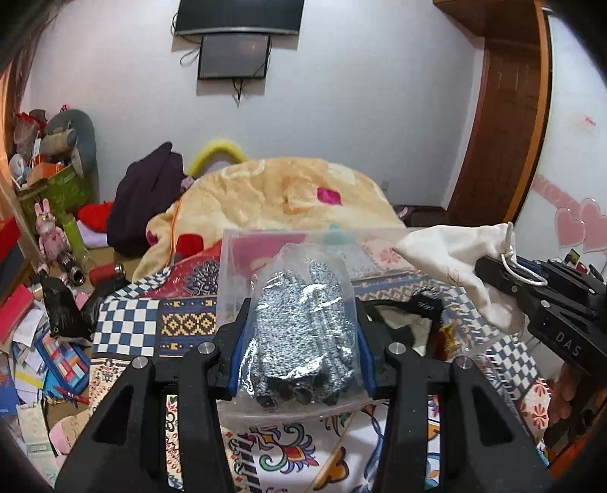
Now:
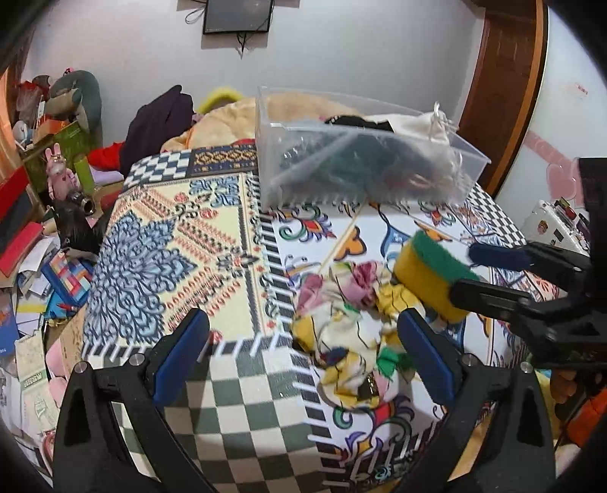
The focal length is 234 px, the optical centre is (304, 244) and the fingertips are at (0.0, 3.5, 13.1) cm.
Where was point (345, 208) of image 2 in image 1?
[333, 422]
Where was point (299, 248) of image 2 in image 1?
[280, 480]
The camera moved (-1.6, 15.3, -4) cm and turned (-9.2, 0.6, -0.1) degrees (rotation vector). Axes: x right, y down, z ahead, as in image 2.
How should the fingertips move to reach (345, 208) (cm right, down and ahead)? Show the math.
In image 1: (333, 422)
Lens distortion: too large to triangulate
Depth by eye: about 21.1 cm
Right of the camera: about 3.7 cm
Down from the camera: about -3.4 cm
Offset = (right, down, depth) - fingertips = (3.7, -3.4, 21.1) - (0.0, 3.5, 13.1) = (3.7, -6.9, 8.0) cm
Between the fingers? no
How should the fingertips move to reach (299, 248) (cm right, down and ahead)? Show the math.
In image 1: (280, 480)
Lens distortion: too large to triangulate
Depth by eye: about 17.1 cm
Right of the camera = (x - centre x) * depth / focal length = (299 - 304) * 17.1 / 234 = -0.4 cm
Down from the camera = (y - centre y) * depth / focal length = (248 - 244) * 17.1 / 234 = 0.3 cm
Offset = (right, down, depth) - fingertips = (-0.4, 0.3, 17.1) - (0.0, 3.5, 13.1) = (-0.4, -3.2, 4.0) cm
Between the fingers? no
